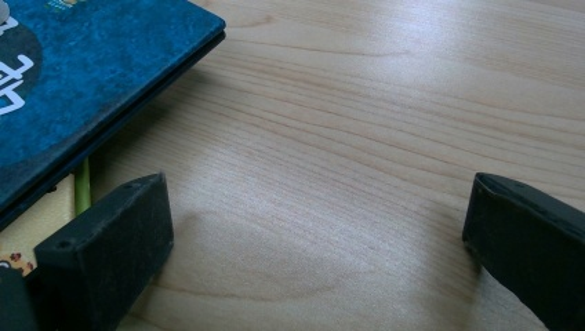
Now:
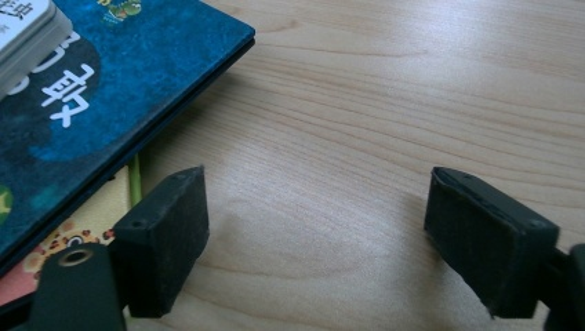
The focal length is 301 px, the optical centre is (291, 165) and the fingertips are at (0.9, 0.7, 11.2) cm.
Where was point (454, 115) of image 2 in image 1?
[438, 118]
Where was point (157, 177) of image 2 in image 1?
[111, 186]
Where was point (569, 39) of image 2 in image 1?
[546, 42]
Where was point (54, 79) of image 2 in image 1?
out of view
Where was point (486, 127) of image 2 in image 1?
[471, 131]
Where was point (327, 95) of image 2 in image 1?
[305, 96]
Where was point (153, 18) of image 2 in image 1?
[108, 5]
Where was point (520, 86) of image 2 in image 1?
[503, 89]
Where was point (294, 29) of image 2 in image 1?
[269, 25]
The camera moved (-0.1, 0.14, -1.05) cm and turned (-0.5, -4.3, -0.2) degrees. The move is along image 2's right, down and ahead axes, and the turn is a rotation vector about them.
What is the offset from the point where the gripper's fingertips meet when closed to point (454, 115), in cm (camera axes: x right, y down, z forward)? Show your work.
Same point in image 1: (438, 118)
Lens distortion: small, but the shift is too small to rely on once the turn is undone
Depth ≈ 12.2 cm
Right of the camera = (x − centre x) × depth ÷ focal length = (454 − 291) × 12.2 ÷ 301 = 6.6 cm
Down from the camera = (y − centre y) × depth ÷ focal length = (115 − 165) × 12.2 ÷ 301 = -2.0 cm
Offset = (right, down, depth) − fingertips = (6.6, -2.0, 12.2) − (0.9, 0.7, 11.2) = (5.7, -2.7, 1.0) cm
Is that point where the fingertips would close? no
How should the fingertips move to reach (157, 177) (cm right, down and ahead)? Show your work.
Same point in image 1: (111, 186)
Lens distortion: small
With the camera's turn undone = (111, 186) rotated by (0.5, 4.3, 0.2) degrees = (140, 182)
Disparity in x = 140 − 157 = -17 px
Pixels from centre = 140 − 291 = -151 px
Depth = (focal length × move right − pixels from centre × move ahead) ÷ disparity = (301 × (-0.1) − (-151) × (-1.05)) ÷ (-17) = (-30.1 − 158.55) ÷ (-17) = -188.65 ÷ (-17) = 11.1 cm
Right of the camera = (x − centre x) × depth ÷ focal length = (157 − 291) × 11.1 ÷ 301 = -4.9 cm
Down from the camera = (y − centre y) × depth ÷ focal length = (177 − 165) × 11.1 ÷ 301 = 0.4 cm
Offset = (right, down, depth) − fingertips = (-4.9, 0.4, 11.1) − (0.9, 0.7, 11.2) = (-5.8, -0.3, -0.1) cm
Is that point where the fingertips would close? no
